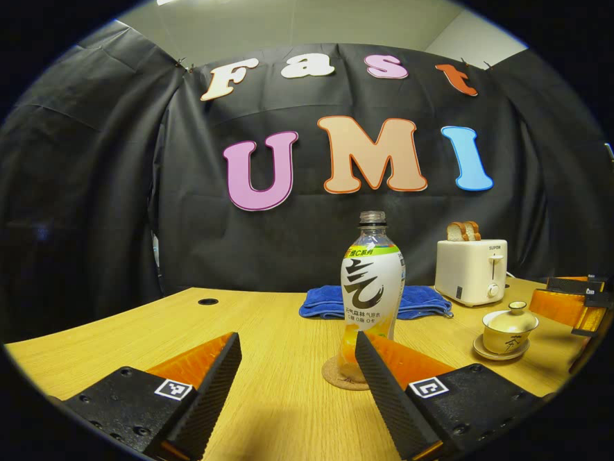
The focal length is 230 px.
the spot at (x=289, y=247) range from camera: 79.6cm
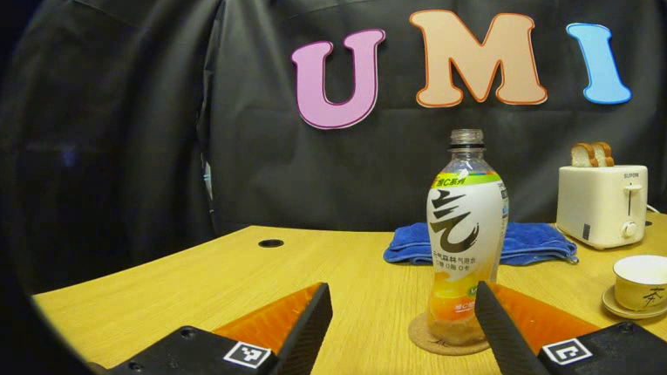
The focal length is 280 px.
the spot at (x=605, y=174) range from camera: 31.4cm
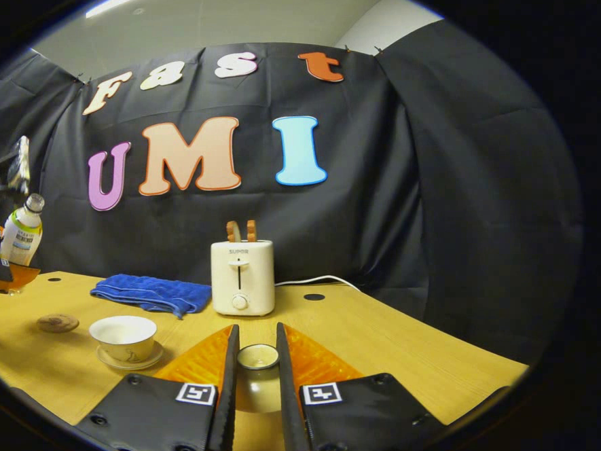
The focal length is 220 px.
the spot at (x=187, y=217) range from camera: 70.8cm
